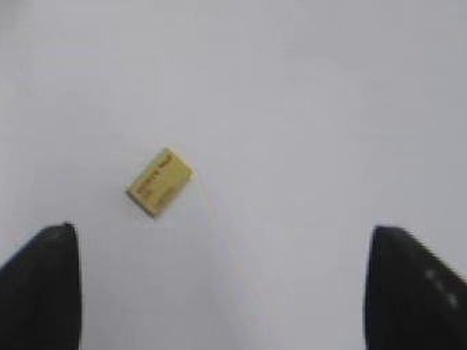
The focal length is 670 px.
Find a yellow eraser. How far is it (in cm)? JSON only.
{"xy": [167, 174], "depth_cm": 32.5}
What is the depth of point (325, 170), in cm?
34.6
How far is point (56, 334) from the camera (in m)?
0.10
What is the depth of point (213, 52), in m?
0.35
